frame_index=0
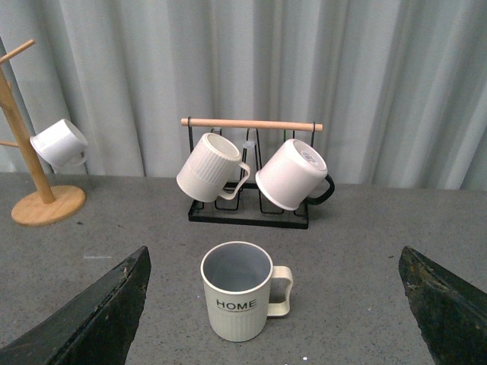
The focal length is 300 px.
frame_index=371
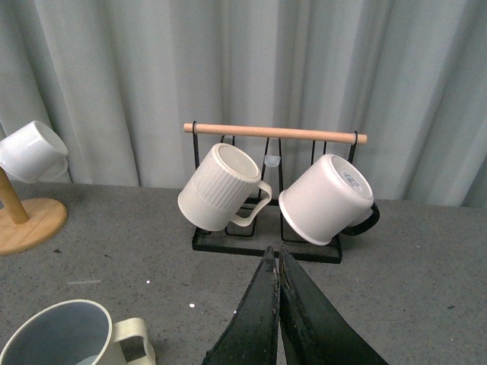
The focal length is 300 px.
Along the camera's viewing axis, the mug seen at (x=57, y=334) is 27.4 centimeters out.
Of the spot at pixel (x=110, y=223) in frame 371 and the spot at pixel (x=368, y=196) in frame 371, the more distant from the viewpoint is the spot at pixel (x=110, y=223) in frame 371.
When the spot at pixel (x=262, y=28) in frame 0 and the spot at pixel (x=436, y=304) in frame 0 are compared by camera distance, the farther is the spot at pixel (x=262, y=28) in frame 0.
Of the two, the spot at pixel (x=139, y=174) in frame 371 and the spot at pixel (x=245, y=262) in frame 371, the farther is the spot at pixel (x=139, y=174) in frame 371.
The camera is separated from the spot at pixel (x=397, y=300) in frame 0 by 41.9 centimeters.
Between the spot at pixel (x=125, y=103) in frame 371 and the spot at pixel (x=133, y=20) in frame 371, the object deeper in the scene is the spot at pixel (x=125, y=103) in frame 371.
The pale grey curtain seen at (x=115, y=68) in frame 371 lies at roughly 49.5 centimeters from the camera.
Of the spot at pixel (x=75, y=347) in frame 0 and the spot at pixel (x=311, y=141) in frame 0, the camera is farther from the spot at pixel (x=311, y=141) in frame 0.
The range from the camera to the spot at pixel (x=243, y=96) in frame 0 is 62.1 centimeters.
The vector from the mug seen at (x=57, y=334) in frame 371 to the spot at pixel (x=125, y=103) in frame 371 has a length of 38.3 centimeters.
